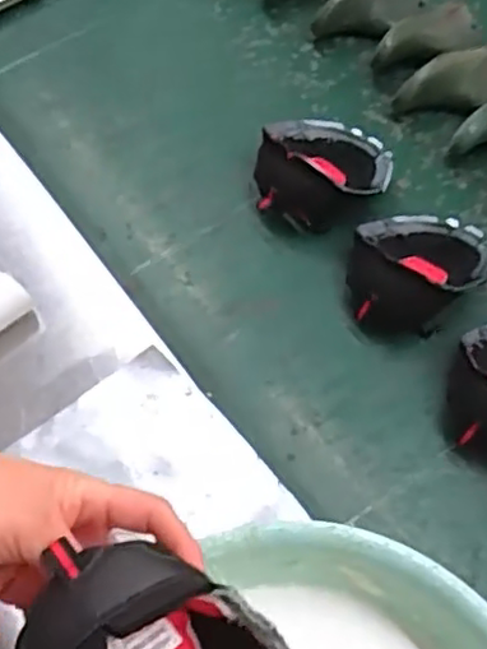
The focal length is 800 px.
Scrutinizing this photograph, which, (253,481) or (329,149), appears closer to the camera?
(253,481)

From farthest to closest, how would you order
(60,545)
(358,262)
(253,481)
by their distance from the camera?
(358,262)
(253,481)
(60,545)

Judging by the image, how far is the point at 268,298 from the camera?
742 mm

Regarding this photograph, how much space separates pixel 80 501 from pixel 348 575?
0.22 m

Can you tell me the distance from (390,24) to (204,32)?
20.8 centimetres

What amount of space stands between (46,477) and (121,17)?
27.47 inches

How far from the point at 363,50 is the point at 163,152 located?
26.0 cm

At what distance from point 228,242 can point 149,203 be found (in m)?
0.09

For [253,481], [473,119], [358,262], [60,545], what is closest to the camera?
[60,545]

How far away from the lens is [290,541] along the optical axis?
509 millimetres

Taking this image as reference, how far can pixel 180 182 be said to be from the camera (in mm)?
811

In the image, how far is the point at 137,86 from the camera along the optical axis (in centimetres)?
87.5

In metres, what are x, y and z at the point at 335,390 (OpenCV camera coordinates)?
(0.080, 0.058, 0.702)

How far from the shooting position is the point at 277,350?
2.351 feet

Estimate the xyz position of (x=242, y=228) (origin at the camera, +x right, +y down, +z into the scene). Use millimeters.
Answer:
(-1, -93, 782)

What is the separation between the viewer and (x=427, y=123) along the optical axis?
84.9 cm

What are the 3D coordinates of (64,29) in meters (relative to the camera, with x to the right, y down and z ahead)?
(-0.205, -0.336, 0.910)

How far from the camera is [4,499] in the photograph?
35.9cm

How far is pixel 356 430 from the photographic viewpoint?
0.69 metres

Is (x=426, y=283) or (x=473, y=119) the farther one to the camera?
(x=473, y=119)

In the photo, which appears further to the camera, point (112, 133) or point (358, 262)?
point (112, 133)

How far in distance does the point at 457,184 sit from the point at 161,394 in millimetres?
371

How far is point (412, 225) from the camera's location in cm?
76.9
